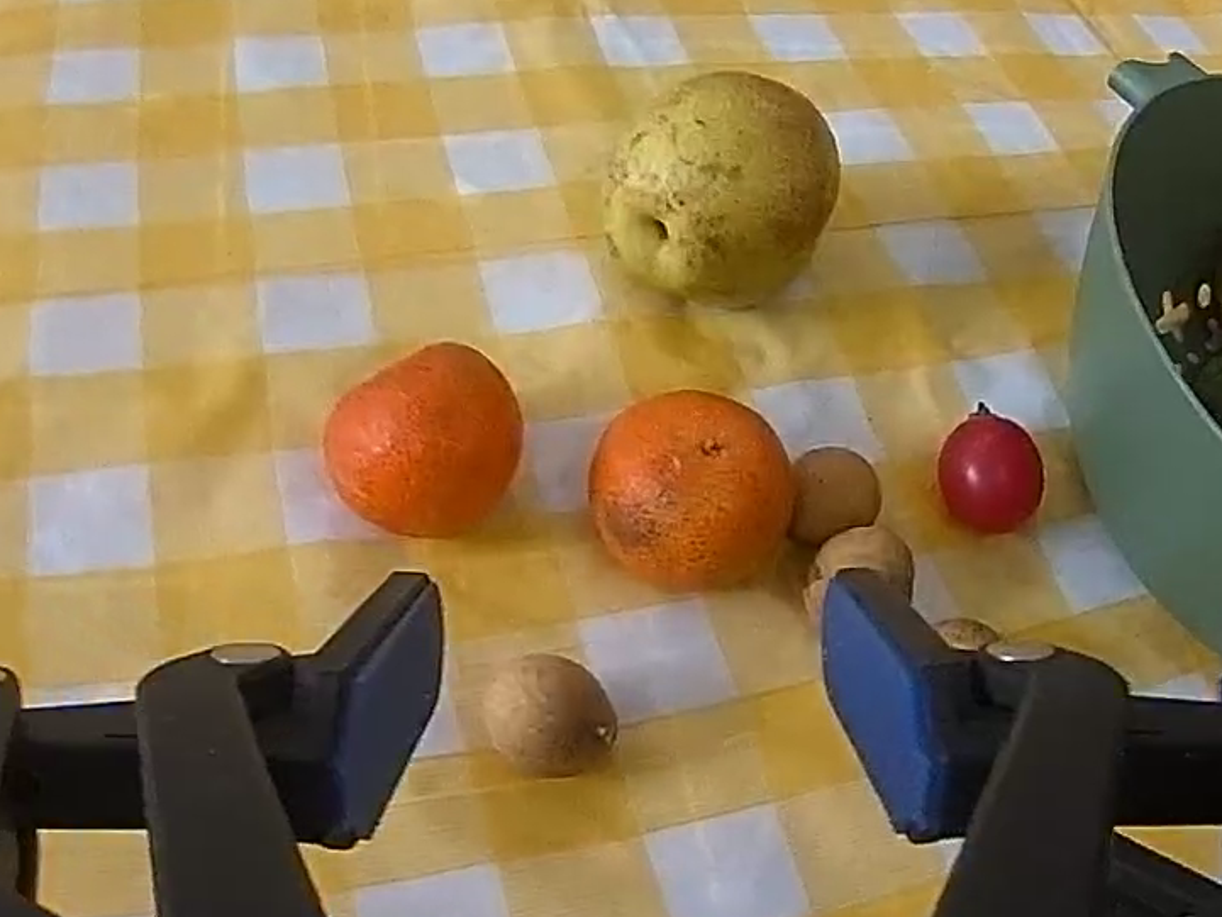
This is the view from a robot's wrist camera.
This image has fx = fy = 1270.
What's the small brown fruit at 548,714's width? 0.027 m.
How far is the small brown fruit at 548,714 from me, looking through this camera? 0.240 m.
